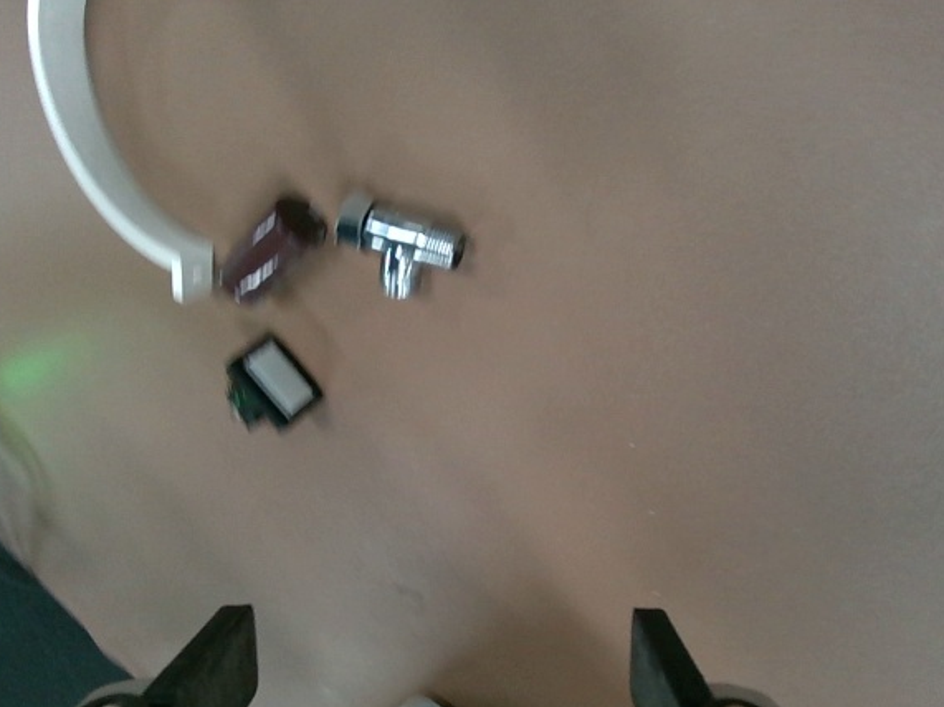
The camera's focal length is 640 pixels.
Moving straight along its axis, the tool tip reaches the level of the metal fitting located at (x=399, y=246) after 135mm.
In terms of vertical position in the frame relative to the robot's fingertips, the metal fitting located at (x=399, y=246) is further up.
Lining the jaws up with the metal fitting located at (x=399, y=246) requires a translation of 28mm to the left and 121mm up.
